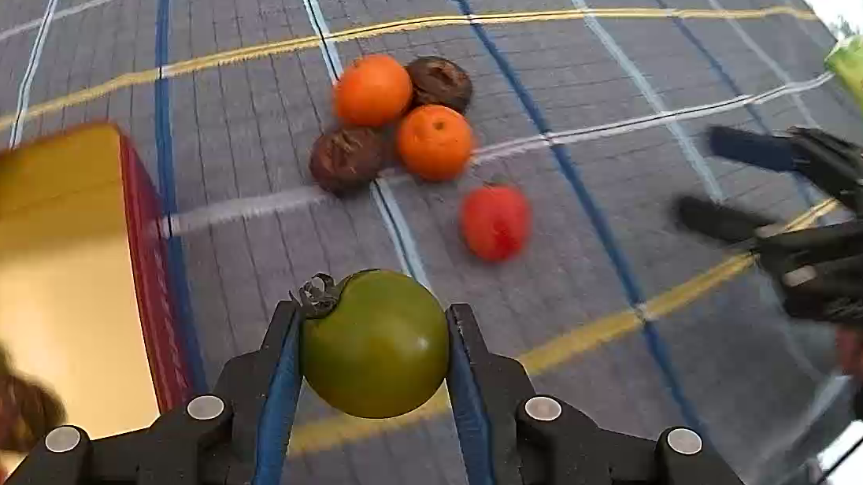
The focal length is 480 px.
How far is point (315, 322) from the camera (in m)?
0.106
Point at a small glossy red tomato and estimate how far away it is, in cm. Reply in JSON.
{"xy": [494, 212], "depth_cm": 20.1}
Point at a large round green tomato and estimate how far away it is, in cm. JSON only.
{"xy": [375, 358], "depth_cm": 9.7}
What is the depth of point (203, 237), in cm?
21.5
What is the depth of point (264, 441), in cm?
7.1
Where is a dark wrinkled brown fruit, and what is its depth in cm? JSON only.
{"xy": [350, 159], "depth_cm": 21.9}
